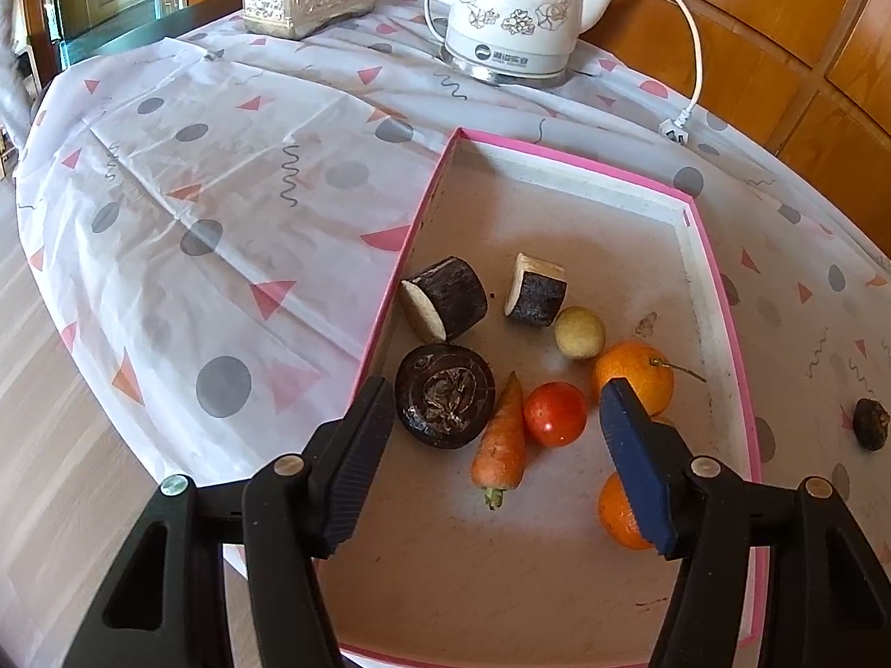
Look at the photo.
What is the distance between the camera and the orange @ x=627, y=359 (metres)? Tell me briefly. From the viewpoint of this photo, the orange @ x=627, y=359 is 0.179 m away.
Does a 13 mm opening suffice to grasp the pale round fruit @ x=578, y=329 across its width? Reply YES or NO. NO
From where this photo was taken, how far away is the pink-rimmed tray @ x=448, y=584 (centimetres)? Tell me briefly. The camera sees the pink-rimmed tray @ x=448, y=584 at a depth of 12.8 cm.
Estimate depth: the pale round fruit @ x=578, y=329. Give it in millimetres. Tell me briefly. In camera coordinates, the pale round fruit @ x=578, y=329 has a depth of 197 mm.
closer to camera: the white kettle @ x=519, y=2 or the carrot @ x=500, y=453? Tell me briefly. Between the white kettle @ x=519, y=2 and the carrot @ x=500, y=453, the lens is nearest to the carrot.
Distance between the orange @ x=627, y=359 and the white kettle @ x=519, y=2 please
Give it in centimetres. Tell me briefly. The distance from the orange @ x=627, y=359 to the white kettle @ x=519, y=2 is 34.9 cm.
